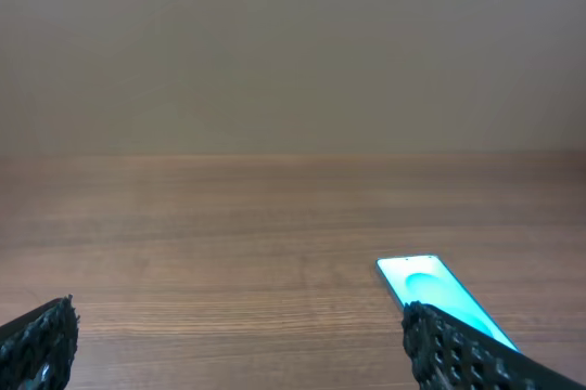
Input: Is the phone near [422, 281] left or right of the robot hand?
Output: Right, as far as I can tell.
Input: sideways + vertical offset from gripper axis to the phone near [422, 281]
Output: Shift 17.2cm to the right and 15.4cm down.
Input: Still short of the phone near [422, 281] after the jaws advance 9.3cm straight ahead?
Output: Yes
